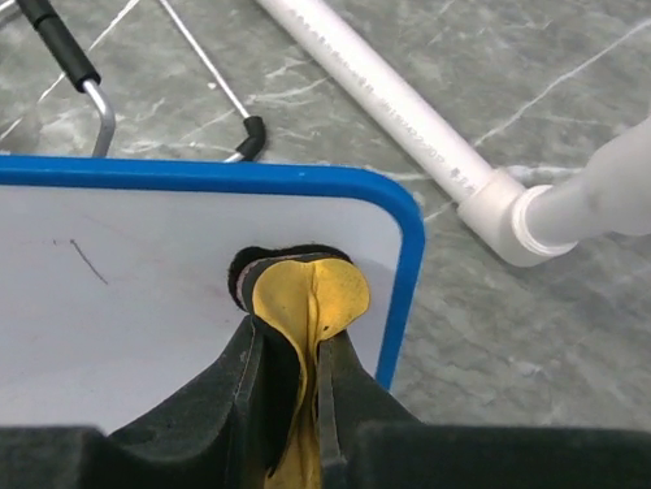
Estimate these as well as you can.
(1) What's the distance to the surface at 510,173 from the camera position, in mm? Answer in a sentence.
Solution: The range from the camera to the surface at 510,173 is 313mm.
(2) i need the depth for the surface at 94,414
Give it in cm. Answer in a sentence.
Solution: From where the picture was taken, the surface at 94,414 is about 18.4cm away.
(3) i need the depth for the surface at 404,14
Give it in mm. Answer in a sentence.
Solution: The z-distance from the camera to the surface at 404,14 is 329mm.
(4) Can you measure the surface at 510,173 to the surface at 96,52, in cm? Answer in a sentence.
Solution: A string stretched from the surface at 510,173 to the surface at 96,52 would measure 24.4cm.
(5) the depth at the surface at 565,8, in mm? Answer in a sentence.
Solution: From where the picture was taken, the surface at 565,8 is about 331mm away.
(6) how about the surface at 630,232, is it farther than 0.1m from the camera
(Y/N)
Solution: Y
